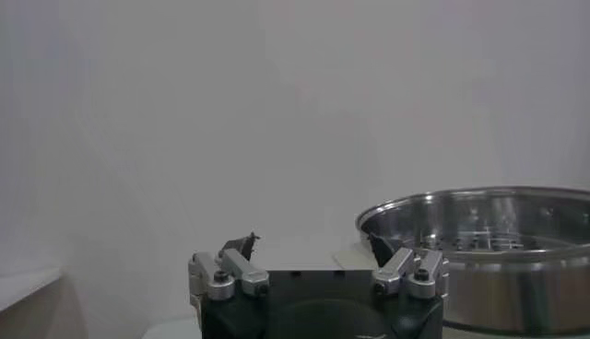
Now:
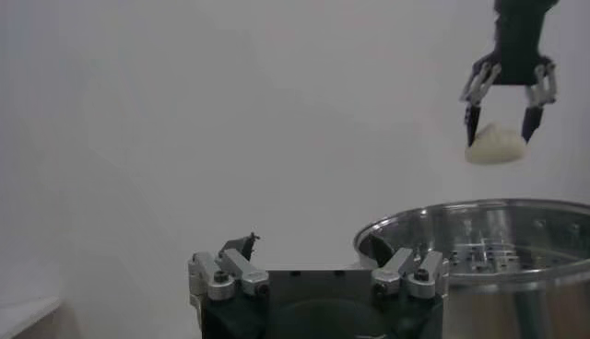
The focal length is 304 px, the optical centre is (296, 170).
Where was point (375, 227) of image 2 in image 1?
[379, 209]
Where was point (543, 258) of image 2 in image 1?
[549, 245]
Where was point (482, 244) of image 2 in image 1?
[487, 232]
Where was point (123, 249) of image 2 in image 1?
[124, 223]
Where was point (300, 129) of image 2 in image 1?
[306, 111]
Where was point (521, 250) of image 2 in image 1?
[526, 239]
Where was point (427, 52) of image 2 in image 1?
[439, 38]
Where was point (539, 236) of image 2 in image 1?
[546, 225]
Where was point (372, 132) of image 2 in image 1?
[379, 117]
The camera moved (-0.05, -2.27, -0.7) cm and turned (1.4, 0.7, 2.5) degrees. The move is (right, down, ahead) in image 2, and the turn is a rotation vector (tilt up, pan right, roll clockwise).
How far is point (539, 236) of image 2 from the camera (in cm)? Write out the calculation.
Same point in image 1: (546, 225)
Lens distortion: small
With the camera's turn undone = (546, 225) rotated by (-1.4, -0.7, -2.5) degrees = (543, 221)
Parallax in y = 221 − 236 = -15 px
Pixels from centre = 221 − 170 = 51 px
Depth = (focal length × move down − pixels from centre × move ahead) / parallax = (304 × (-2.27) − 51 × (-0.7)) / (-15) = (-690.08 − (-35.7)) / (-15) = -654.38 / (-15) = 43.6 cm
